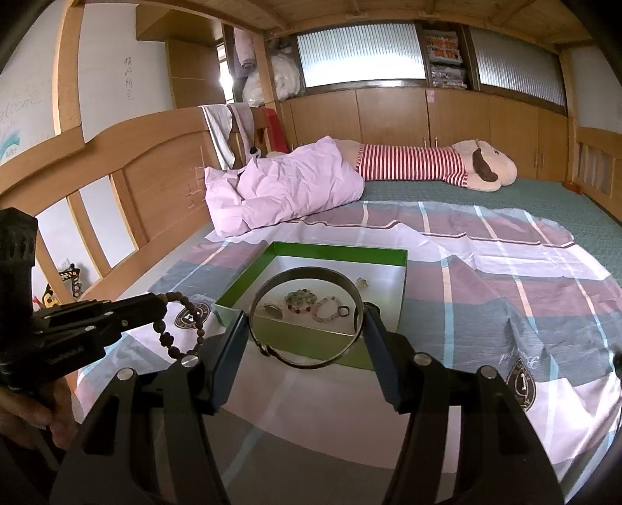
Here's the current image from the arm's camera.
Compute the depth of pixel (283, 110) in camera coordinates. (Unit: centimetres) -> The camera is 123.4 centimetres from pixel (283, 110).
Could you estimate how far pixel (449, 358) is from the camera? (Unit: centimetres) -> Looks like 27.0 centimetres.
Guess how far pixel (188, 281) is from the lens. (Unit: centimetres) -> Pixel (188, 281) sits about 55.3 centimetres away.
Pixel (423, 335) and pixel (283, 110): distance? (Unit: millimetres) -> 1369 millimetres or so.
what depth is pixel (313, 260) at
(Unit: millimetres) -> It's 486 millimetres away.
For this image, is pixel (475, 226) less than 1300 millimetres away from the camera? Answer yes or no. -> yes
